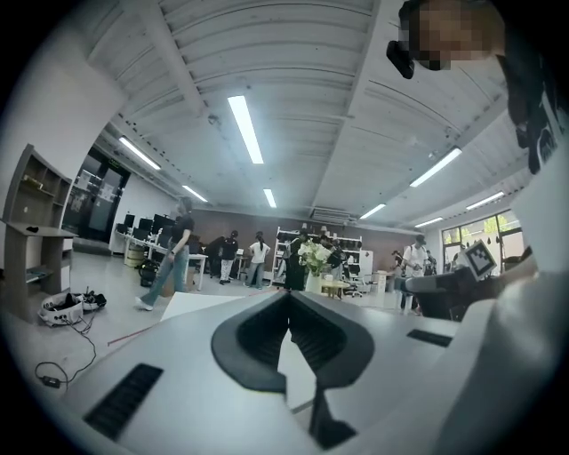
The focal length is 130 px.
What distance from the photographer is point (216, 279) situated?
11.615 feet

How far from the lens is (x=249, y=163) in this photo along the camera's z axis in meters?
2.851

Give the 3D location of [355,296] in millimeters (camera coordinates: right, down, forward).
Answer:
(2175, 2203, 3702)

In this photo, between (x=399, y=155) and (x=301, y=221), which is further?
(x=301, y=221)

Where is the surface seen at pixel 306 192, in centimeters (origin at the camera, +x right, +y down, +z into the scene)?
(59.8, -103.3, 392.3)

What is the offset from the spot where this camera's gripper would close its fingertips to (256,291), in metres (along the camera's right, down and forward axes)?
(-0.765, 1.608, 3.075)

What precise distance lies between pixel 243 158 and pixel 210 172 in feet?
4.173

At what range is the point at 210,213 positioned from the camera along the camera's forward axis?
477.4 centimetres

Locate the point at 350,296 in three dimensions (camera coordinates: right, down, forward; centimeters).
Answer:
(200.7, 217.2, 368.5)

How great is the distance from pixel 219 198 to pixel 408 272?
6481 millimetres

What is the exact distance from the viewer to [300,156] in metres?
2.486

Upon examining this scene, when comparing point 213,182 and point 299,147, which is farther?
point 213,182

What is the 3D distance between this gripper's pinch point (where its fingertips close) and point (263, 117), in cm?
233.4

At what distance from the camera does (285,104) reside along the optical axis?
1.444m

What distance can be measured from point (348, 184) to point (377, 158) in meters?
1.079

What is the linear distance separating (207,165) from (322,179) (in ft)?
9.284

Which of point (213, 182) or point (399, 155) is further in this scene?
point (213, 182)

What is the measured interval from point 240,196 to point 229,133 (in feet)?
9.308

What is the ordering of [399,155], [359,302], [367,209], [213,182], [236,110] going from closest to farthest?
[236,110] → [399,155] → [359,302] → [213,182] → [367,209]

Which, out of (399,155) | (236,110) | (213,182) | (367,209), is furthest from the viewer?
(367,209)

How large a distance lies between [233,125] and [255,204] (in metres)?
3.236

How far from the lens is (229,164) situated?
9.529ft

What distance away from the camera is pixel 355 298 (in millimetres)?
3534

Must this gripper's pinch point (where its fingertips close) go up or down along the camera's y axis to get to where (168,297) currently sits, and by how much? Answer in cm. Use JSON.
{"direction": "down", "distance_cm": 110.2}

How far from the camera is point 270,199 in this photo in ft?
12.377

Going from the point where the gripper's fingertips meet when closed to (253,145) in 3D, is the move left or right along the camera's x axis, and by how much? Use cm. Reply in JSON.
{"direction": "left", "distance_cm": 48.6}

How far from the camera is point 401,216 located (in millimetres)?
4291
